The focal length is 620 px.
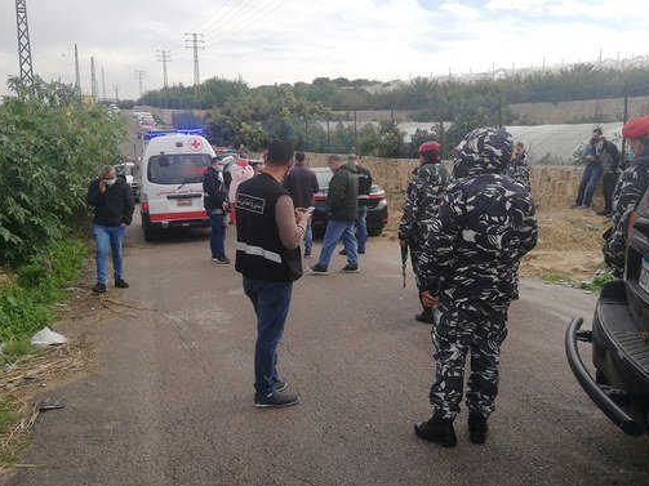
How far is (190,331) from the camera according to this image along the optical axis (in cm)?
659

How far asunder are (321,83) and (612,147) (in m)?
57.2

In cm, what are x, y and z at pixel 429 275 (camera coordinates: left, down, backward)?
(-62, 19, -369)

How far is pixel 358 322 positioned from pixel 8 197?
479 cm

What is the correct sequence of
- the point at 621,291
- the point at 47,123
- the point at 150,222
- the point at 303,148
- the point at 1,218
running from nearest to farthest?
the point at 621,291, the point at 1,218, the point at 47,123, the point at 150,222, the point at 303,148

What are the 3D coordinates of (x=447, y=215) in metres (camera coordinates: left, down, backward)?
(-0.71, -0.16, -3.58)

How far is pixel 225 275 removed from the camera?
9635 millimetres

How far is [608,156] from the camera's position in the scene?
13.2 metres

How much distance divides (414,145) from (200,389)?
54.3 feet

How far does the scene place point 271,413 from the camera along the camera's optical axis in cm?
440

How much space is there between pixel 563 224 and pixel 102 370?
969cm

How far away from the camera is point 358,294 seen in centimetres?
792

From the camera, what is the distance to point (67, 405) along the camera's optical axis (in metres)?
4.73

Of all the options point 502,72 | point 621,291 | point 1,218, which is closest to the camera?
point 621,291

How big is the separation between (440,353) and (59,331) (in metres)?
4.68

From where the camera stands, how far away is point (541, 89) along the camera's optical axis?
3180 cm

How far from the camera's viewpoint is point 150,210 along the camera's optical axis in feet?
41.6

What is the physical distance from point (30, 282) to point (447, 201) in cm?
673

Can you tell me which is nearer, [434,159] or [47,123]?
[434,159]

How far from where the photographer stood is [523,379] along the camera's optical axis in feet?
15.7

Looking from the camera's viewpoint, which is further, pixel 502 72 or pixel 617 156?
pixel 502 72

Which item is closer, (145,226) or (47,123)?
(47,123)

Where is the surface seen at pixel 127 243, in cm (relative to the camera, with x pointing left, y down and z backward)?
(423, 0, -1341)
